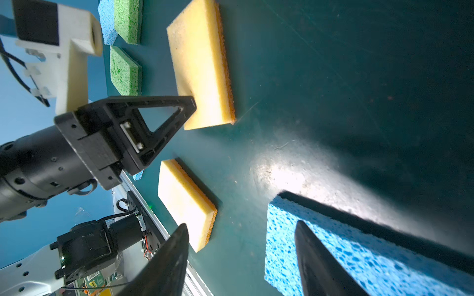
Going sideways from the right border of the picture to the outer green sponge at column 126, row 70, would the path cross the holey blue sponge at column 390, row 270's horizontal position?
yes
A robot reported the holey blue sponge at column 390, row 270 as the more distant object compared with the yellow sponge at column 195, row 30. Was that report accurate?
no
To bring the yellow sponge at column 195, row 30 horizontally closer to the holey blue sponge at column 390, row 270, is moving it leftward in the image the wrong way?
yes
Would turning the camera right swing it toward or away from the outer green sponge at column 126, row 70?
away from
